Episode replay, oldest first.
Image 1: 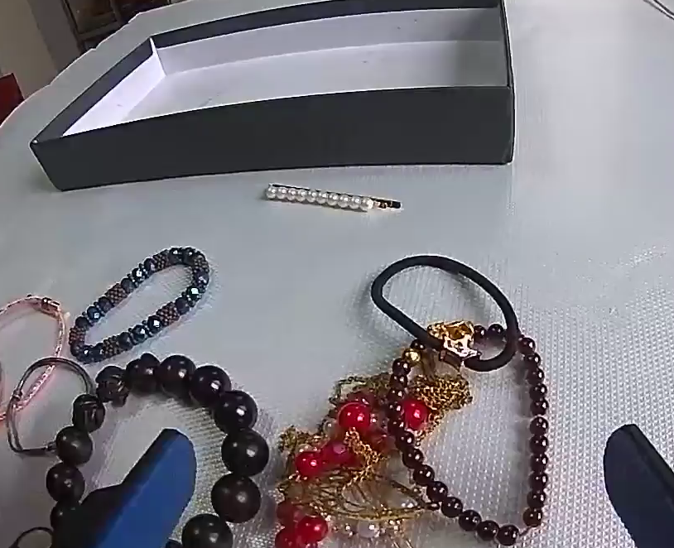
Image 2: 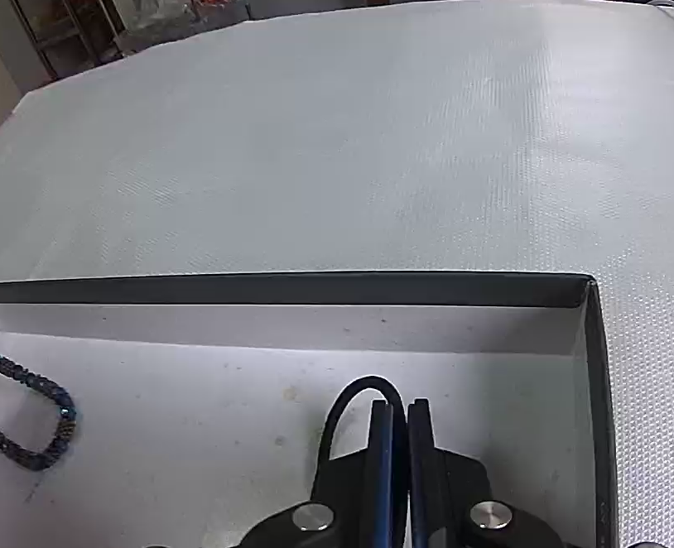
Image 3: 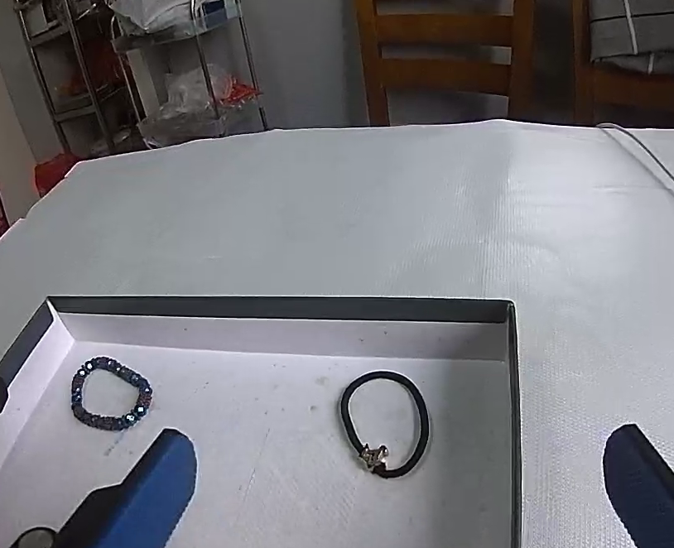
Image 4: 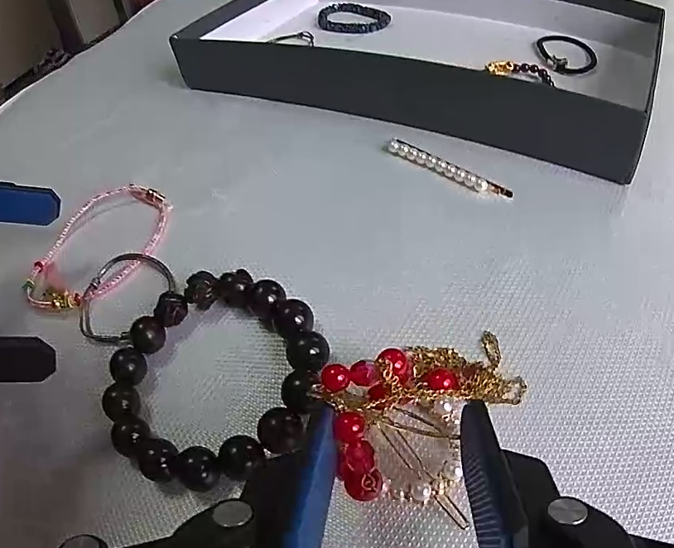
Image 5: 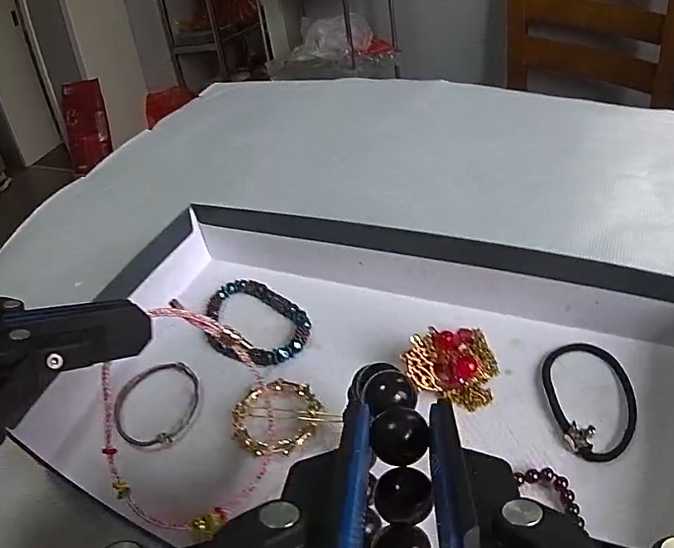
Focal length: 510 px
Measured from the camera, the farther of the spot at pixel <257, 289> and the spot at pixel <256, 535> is the spot at pixel <257, 289>.
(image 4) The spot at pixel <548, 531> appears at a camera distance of 6.9 centimeters.
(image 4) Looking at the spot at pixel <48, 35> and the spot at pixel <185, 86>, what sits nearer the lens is the spot at pixel <185, 86>.
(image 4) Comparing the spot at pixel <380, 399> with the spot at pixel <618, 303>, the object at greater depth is the spot at pixel <618, 303>.
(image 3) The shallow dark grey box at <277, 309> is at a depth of 26.2 centimeters.
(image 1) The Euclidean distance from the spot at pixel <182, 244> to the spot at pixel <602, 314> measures 18.4 centimeters.
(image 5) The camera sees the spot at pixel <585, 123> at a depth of 39.0 centimeters.
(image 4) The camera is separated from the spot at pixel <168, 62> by 38.1 centimeters.
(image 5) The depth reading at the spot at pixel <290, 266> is 28.3 centimeters.
